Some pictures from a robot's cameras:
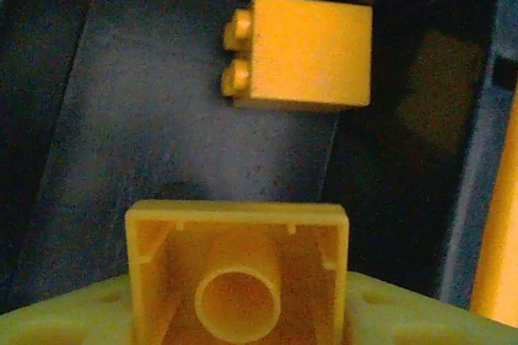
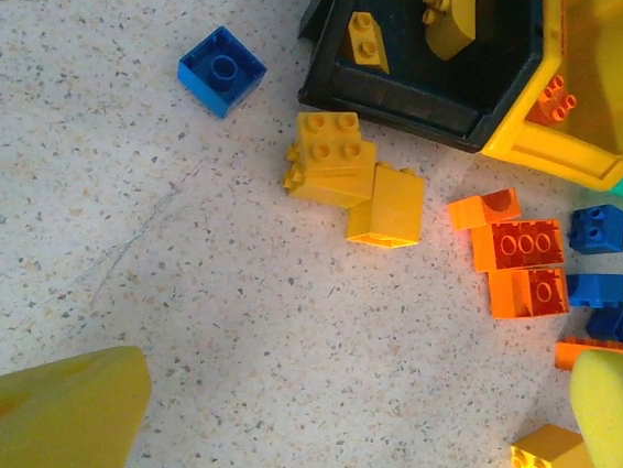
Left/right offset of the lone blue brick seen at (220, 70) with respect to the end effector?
2.9 in left
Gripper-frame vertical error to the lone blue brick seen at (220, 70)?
1.5 in up
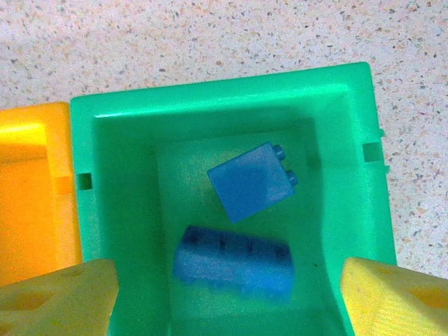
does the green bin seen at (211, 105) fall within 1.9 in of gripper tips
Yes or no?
no
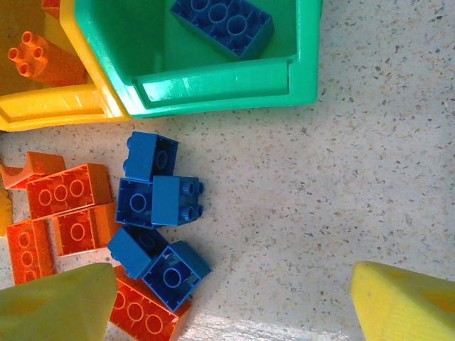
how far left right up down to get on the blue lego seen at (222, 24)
0.2 in left and 3.1 in up
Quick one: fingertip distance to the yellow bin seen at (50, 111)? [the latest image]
approx. 7.3 in
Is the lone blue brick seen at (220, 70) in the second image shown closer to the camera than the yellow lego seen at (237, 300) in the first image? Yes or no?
no
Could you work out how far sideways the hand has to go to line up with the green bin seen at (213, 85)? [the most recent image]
0.4 in left
